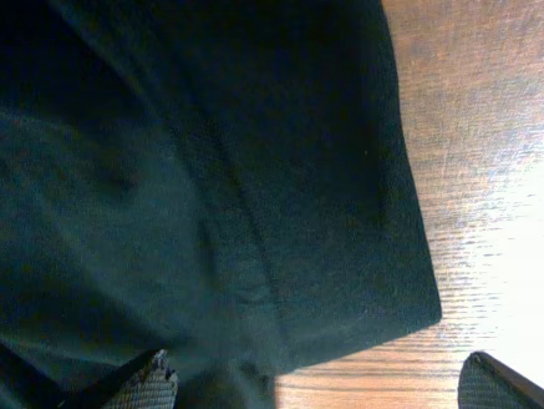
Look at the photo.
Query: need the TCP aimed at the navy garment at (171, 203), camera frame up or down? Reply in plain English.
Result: It's up.
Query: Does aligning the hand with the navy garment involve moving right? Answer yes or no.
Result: no
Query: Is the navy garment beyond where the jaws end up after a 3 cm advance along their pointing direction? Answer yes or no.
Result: yes
